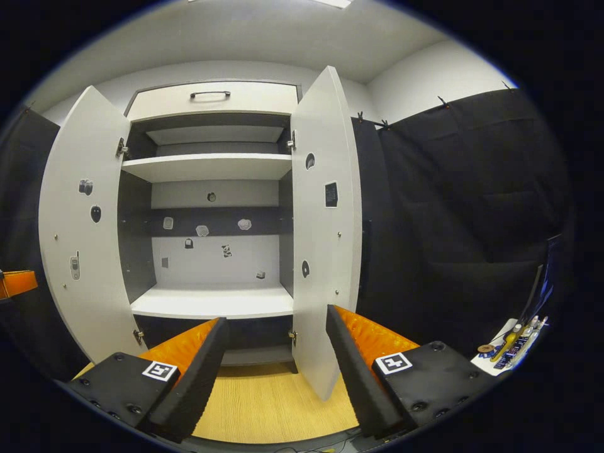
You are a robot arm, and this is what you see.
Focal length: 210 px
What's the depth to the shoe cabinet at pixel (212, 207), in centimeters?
71.9 centimeters.
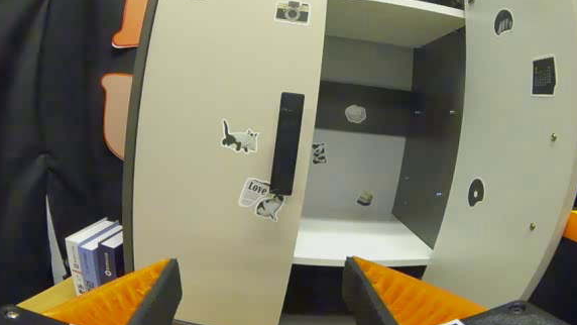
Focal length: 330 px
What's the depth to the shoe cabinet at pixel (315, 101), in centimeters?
43.3 centimeters.
